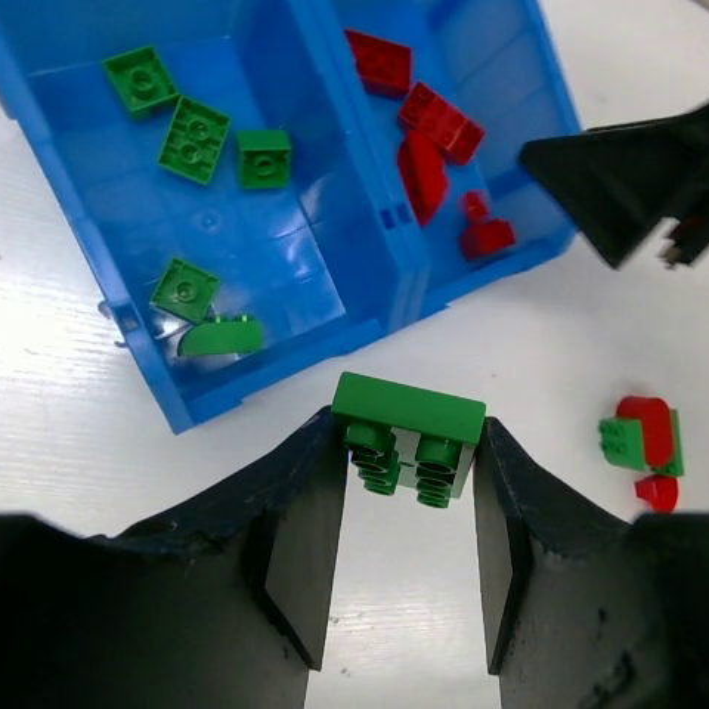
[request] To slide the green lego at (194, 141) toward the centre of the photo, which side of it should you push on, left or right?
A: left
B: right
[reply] A: left
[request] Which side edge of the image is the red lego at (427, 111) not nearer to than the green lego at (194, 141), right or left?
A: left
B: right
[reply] A: left
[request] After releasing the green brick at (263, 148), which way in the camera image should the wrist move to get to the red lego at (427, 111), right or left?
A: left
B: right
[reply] B: right
